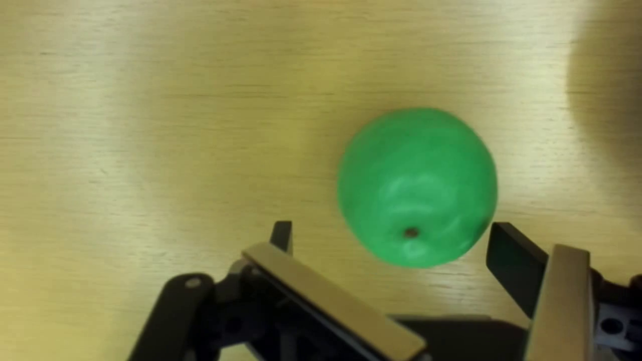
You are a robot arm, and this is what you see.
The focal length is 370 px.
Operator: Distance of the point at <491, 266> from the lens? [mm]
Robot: I'd estimate 160 millimeters.
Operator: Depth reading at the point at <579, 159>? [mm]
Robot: Maybe 220 millimeters.
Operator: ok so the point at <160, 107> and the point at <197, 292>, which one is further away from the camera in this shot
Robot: The point at <160, 107> is the farther one.
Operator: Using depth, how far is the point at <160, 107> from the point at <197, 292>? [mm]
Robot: 177 millimeters or so.
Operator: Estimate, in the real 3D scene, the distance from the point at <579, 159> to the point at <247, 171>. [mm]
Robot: Close to 205 millimeters.
